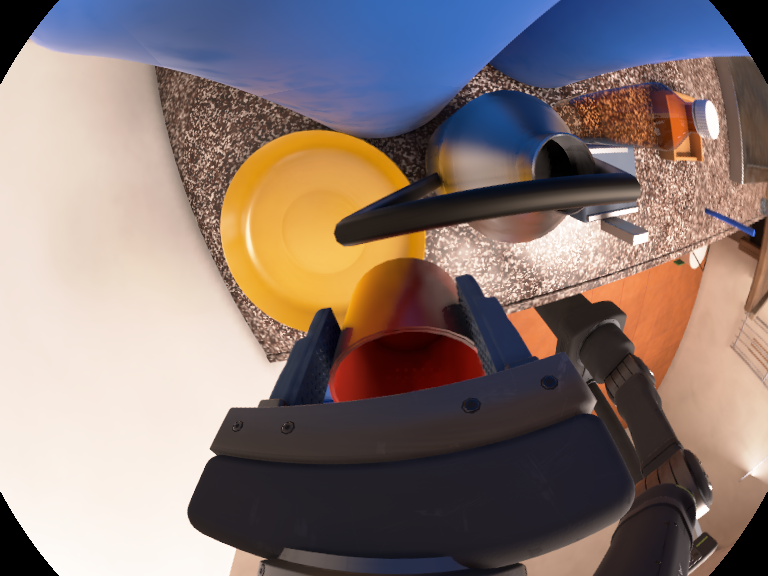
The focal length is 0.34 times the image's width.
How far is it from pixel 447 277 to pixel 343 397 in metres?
0.107

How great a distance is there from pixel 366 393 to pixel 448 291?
0.089 metres

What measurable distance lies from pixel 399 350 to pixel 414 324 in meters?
0.120

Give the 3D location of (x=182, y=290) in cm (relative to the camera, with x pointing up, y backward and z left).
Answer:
(-0.4, -33.2, 32.2)

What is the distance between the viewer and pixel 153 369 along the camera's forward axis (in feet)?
0.800

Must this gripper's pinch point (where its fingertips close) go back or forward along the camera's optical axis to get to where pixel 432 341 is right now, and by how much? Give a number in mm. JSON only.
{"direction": "forward", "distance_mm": 68}

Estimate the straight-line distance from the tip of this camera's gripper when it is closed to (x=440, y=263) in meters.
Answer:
0.271

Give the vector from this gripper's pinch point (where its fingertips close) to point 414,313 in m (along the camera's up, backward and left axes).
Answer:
(-0.001, 0.032, -0.008)

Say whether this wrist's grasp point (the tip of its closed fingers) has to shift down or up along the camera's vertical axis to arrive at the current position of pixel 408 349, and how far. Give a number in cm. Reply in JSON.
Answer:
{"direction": "down", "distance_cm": 4.4}

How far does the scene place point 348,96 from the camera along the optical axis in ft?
0.342

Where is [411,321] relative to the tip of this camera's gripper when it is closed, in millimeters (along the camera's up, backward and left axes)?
(-4, 38, -6)

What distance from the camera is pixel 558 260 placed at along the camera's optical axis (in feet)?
1.288

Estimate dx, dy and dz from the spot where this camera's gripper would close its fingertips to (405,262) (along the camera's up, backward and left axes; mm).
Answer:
(29, -27, -8)

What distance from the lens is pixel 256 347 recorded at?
491 millimetres

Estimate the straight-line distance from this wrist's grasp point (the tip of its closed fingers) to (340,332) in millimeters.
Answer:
38

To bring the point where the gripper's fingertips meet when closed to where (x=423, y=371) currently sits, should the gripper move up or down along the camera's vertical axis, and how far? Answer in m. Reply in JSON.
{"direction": "down", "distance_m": 0.056}

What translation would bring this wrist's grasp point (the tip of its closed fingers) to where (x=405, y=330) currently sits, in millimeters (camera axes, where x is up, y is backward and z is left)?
(-8, 40, -3)

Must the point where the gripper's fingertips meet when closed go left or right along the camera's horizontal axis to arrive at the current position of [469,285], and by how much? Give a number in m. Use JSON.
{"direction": "right", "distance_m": 0.037}

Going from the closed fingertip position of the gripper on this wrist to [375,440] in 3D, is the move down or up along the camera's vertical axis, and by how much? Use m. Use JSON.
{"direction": "down", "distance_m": 0.025}

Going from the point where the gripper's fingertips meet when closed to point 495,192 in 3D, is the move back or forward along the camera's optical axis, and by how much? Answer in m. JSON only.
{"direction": "back", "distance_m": 0.050}
